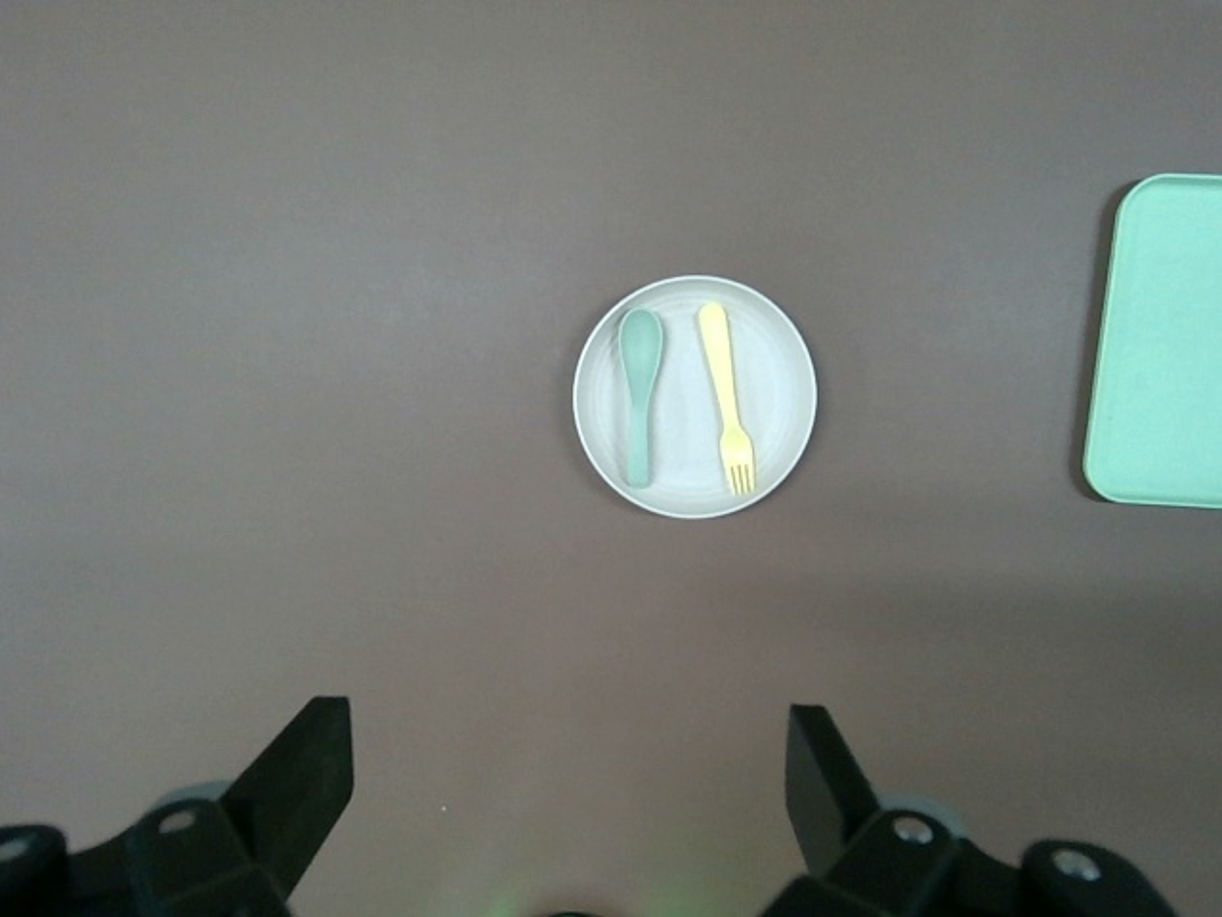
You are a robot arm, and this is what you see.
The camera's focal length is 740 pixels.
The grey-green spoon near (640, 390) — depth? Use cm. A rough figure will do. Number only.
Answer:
62
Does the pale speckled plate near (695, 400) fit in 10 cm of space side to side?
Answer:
No
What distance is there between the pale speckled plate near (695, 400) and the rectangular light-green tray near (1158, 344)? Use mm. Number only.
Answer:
381
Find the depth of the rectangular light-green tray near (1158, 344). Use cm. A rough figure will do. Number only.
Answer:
60
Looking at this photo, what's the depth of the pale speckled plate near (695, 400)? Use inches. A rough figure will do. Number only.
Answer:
25
